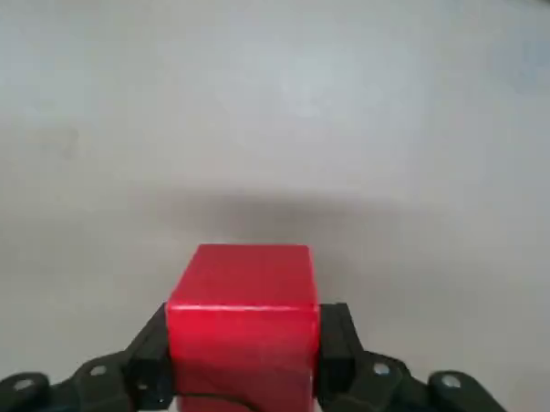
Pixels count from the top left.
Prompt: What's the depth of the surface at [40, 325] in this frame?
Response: 11.5 in, roughly.

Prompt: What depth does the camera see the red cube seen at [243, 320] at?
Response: Somewhere near 4.4 in.

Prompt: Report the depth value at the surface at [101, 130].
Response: Around 10.3 in.

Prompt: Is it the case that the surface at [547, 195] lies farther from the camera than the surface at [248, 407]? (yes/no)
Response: Yes

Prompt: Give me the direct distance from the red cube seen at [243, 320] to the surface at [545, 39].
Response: Around 10.7 in, point to point.

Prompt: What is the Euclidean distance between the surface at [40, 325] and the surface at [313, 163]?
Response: Approximately 10.3 in.

